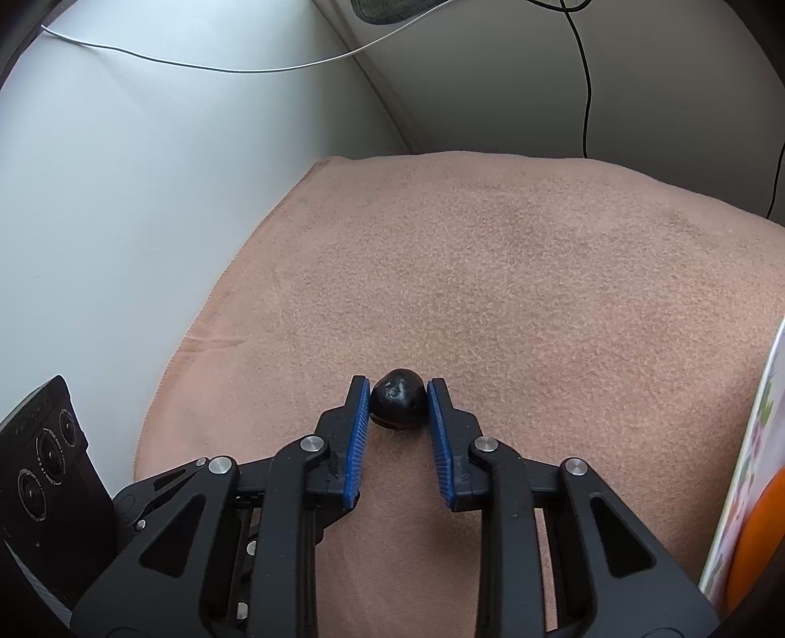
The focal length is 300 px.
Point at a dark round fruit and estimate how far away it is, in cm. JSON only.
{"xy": [399, 399], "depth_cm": 11.1}
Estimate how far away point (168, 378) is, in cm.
23.2
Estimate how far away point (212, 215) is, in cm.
24.2
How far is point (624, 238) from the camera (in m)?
0.11
